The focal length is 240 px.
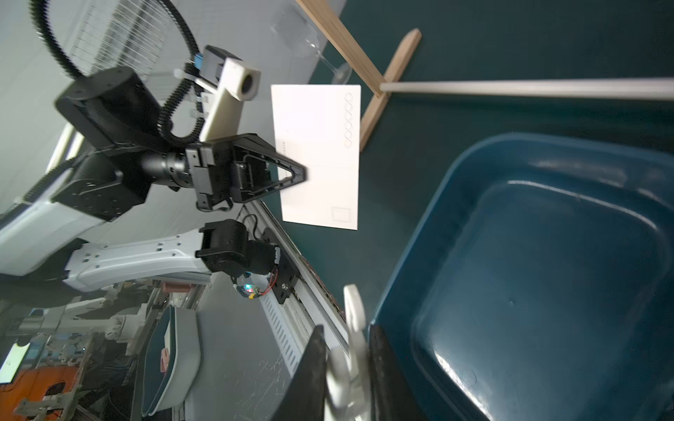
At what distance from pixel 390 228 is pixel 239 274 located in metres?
0.295

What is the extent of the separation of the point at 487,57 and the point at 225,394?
73.3 cm

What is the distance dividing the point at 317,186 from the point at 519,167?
0.216 m

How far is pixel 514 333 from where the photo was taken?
0.213 m

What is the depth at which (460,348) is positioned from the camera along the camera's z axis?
237 mm

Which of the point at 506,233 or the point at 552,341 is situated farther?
the point at 506,233

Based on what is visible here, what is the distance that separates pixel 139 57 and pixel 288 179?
20.74 inches

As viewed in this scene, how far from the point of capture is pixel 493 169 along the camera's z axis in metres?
0.254

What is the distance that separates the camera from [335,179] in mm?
269

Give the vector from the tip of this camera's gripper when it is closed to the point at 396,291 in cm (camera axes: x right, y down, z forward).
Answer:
(5.3, 3.4, 15.4)

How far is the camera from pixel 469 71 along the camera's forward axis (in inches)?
13.46

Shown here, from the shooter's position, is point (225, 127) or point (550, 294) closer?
point (550, 294)

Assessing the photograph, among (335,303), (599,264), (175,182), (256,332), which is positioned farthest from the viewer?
(256,332)

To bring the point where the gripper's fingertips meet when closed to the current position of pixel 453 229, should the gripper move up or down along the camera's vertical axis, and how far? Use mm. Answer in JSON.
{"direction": "up", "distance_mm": 25}

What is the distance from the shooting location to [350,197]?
27.2cm

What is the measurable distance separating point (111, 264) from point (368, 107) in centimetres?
49.6

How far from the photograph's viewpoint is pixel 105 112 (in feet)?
0.796

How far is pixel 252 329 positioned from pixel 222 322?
0.511 ft

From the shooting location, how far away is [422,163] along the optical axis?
346 millimetres

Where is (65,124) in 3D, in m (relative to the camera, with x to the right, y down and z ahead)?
(-0.585, -0.156, 0.494)

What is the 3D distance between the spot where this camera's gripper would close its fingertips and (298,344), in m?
0.346

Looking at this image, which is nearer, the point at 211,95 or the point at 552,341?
the point at 552,341

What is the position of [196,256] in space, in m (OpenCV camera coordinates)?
(-0.250, 0.081, 0.397)

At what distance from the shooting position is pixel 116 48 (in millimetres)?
493

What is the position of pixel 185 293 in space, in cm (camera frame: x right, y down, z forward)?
(-57.7, 29.5, 85.1)

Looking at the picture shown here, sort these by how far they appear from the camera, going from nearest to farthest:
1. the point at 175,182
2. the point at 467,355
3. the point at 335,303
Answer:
the point at 467,355, the point at 175,182, the point at 335,303

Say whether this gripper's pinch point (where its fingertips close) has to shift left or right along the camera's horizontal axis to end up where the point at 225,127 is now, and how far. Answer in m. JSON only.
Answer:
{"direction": "left", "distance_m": 0.129}
